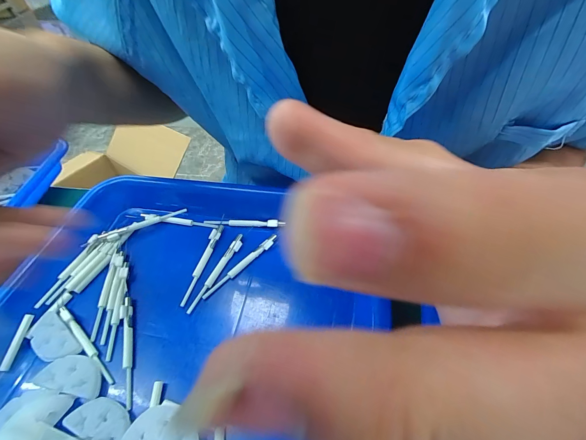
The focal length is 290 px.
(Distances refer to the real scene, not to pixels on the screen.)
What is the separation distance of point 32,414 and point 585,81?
32.4cm

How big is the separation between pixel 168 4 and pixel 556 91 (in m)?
0.207

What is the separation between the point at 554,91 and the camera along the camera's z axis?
5.58 inches

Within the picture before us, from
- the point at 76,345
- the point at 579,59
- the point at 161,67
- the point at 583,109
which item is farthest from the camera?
the point at 161,67

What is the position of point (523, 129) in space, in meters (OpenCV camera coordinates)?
(0.129, -0.051, 0.162)

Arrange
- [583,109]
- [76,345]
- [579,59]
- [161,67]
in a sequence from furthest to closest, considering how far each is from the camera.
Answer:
[161,67] → [76,345] → [583,109] → [579,59]

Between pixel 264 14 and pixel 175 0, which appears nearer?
pixel 264 14

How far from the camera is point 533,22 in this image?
12.7cm

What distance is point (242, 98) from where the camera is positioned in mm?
189

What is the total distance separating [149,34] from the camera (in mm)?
198

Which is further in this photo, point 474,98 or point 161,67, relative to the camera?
point 161,67

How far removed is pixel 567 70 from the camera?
0.432ft

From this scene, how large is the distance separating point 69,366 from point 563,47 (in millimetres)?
303

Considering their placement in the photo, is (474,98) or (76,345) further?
(76,345)

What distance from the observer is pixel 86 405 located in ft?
0.527

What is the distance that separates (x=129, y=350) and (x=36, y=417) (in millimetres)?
50

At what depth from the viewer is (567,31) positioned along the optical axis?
122 millimetres

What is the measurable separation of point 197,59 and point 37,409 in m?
0.218

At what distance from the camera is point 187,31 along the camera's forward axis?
17.0 centimetres

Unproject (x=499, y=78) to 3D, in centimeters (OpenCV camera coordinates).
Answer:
(10.2, -6.9, 14.3)

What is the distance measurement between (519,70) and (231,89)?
15.5 cm

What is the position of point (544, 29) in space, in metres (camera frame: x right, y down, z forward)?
(0.109, -0.082, 0.126)

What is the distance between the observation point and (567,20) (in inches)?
4.75
